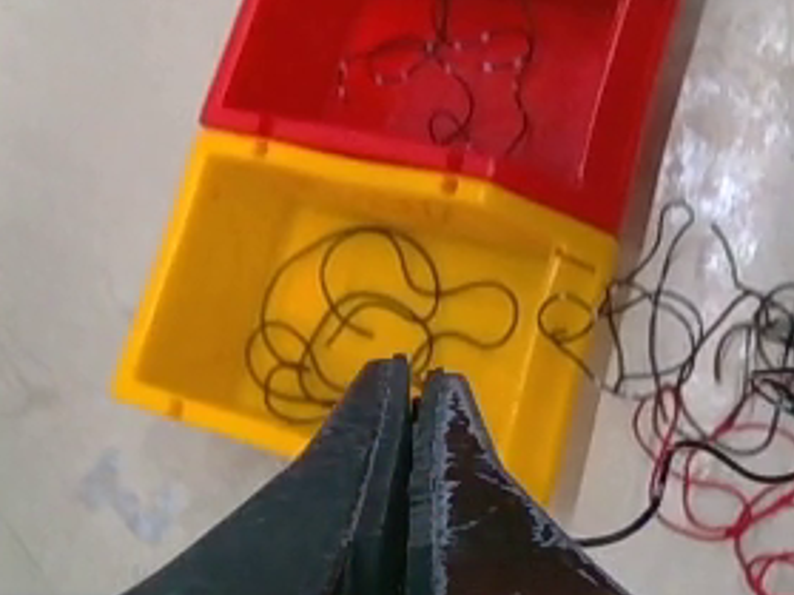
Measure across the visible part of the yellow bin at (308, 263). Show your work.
Real size: about 17.8 cm
Edges: (157, 261), (577, 366)
Size in the image = sqrt((577 - 157)^2 + (366 - 261)^2) = 433 px
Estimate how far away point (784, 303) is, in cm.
45.2
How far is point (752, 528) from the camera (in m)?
0.432
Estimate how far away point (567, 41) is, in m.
0.513
